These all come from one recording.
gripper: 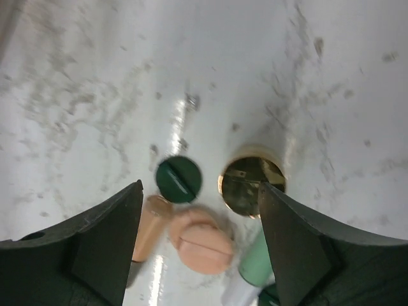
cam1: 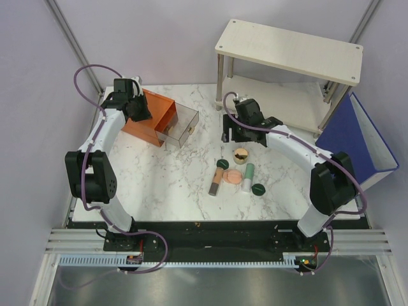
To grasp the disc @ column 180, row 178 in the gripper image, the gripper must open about 5.0 centimetres.
